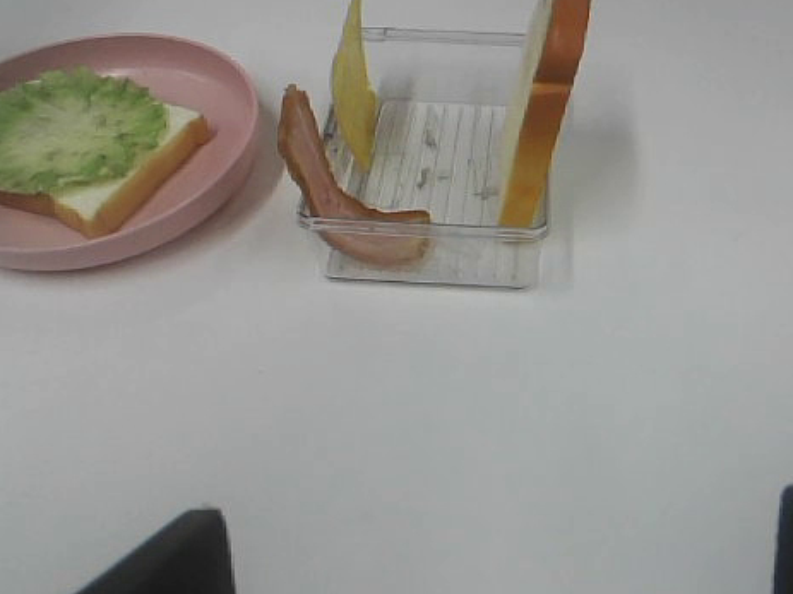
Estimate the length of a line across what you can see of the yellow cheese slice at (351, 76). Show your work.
Physical size ≈ 8.7 cm
Edges: (345, 21), (362, 169)
Size in pixels = √((362 − 345)² + (169 − 21)²) = 149 px
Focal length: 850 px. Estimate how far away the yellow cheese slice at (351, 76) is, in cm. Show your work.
Depth = focal length × physical size ÷ size in pixels = 850 × 8.7 ÷ 149 = 49.6 cm
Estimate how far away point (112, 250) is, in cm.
47.1
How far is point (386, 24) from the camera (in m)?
0.653
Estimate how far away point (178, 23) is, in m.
0.649
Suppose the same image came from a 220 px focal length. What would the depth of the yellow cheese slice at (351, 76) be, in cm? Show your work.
Depth = focal length × physical size ÷ size in pixels = 220 × 8.7 ÷ 149 = 12.8 cm
